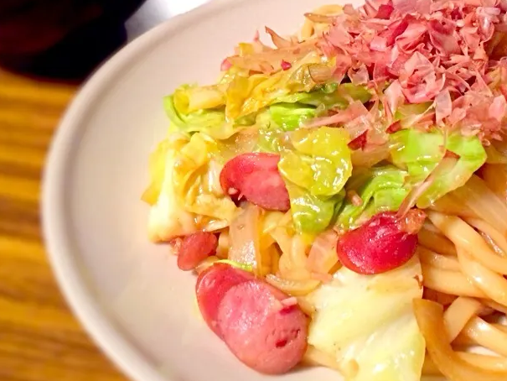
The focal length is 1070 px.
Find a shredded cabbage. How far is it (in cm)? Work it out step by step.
Location: (316, 175)
Opposite edges: (309, 232), (322, 127)
Apparent span = √((322 - 309)² + (232 - 127)²) = 106 px
Physical span ≈ 3.3 cm
Distance = focal length · physical span / apparent span = 1070 · 3.3 / 106 = 33.3 cm
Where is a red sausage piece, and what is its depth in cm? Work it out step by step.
Location: (263, 327)
Opposite edges: (230, 289), (296, 364)
Apparent span = √((296 - 230)² + (364 - 289)²) = 100 px
Physical span ≈ 2.9 cm
Distance = focal length · physical span / apparent span = 1070 · 2.9 / 100 = 31.0 cm
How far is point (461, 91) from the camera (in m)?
0.33
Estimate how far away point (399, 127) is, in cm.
33.4
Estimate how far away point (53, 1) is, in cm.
40.7
